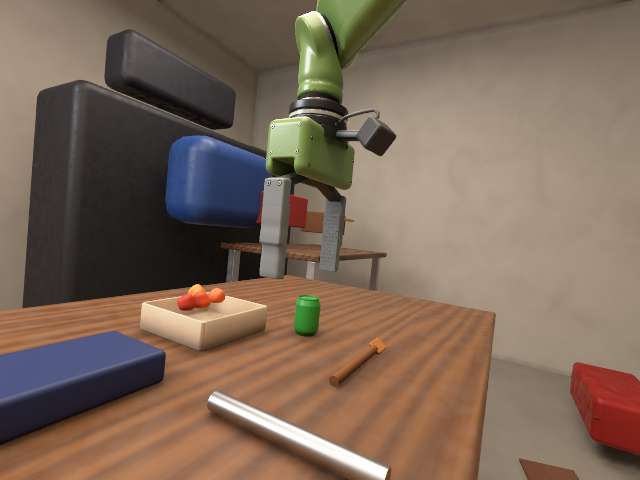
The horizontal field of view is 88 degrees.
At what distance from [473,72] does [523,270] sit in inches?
74.11

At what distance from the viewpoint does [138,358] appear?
0.467 metres

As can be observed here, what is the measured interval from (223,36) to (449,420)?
13.702ft

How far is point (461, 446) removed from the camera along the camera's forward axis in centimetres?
41.6

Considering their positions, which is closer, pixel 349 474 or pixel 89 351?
pixel 349 474

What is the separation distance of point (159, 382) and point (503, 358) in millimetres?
3178

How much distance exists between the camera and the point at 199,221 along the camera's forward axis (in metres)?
1.893

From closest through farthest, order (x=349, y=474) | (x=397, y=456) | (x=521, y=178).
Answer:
(x=349, y=474) < (x=397, y=456) < (x=521, y=178)

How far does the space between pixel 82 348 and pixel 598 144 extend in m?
3.483

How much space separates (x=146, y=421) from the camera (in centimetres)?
40.6

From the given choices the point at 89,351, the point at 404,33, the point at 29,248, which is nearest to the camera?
the point at 89,351

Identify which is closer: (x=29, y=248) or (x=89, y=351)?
(x=89, y=351)

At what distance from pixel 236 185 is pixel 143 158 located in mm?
557

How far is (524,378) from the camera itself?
8.394 feet

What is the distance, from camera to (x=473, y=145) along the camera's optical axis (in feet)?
10.107

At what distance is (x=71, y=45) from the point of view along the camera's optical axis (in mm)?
2543

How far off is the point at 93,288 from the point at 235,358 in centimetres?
157.3

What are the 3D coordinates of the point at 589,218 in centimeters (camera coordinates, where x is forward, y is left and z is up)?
(265.4, -217.2, 17.3)

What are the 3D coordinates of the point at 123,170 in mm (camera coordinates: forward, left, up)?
(1854, 1106, 391)

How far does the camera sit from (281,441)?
374 mm

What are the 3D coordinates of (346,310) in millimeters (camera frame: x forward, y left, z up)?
(1085, -87, -232)

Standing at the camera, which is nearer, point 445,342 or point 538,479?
point 445,342

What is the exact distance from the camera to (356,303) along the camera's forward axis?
1209 mm
